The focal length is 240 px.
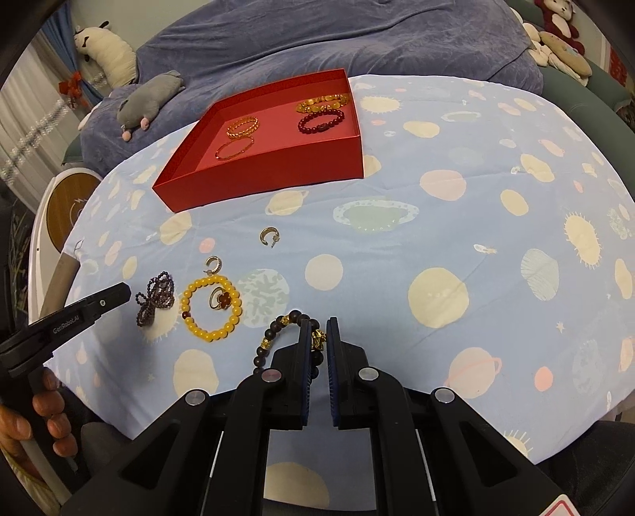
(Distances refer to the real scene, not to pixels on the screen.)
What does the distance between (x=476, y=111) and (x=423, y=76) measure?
6.70 inches

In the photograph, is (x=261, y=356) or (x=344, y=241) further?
(x=344, y=241)

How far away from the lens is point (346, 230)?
20.5 centimetres

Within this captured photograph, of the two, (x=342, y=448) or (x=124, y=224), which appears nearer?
(x=342, y=448)

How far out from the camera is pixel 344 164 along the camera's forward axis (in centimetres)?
21.5

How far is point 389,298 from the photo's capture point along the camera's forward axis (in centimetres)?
16.9

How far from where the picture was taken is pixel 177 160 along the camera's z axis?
0.276 m

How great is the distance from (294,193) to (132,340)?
0.238 metres

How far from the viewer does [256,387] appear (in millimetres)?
74

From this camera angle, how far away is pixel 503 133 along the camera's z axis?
229 mm

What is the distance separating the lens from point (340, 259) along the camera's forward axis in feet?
0.633

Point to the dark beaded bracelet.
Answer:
(278, 337)

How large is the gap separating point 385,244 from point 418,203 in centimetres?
5.4

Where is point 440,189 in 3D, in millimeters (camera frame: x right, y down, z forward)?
(114, -74, 204)

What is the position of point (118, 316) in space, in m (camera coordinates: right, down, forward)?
(-0.246, 0.060, 0.223)

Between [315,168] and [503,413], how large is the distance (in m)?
0.256

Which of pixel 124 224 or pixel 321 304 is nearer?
pixel 321 304

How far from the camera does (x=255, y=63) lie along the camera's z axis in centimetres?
77.0
